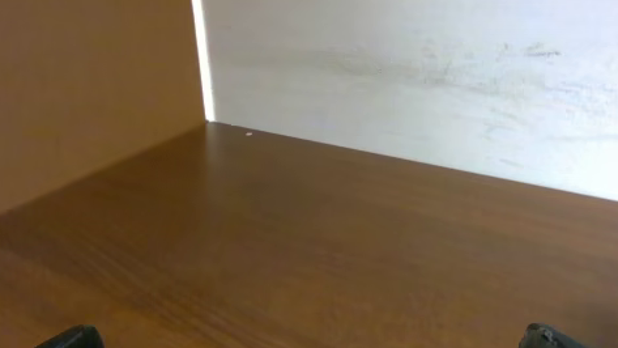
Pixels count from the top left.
Which of the spot at pixel x=34, y=47 or the spot at pixel x=387, y=296 is the shorter distance from the camera?
[A] the spot at pixel x=34, y=47 [B] the spot at pixel x=387, y=296
=> [B] the spot at pixel x=387, y=296
Compute the norm of the vector from the white wall at pixel x=486, y=76 to the spot at pixel x=80, y=55.
[A] 52.7 centimetres [B] 109.7 centimetres
=> [A] 52.7 centimetres
How far off is the spot at pixel x=387, y=296 from the spot at pixel x=34, y=47?
[A] 81.4 centimetres [B] 48.4 centimetres
=> [B] 48.4 centimetres
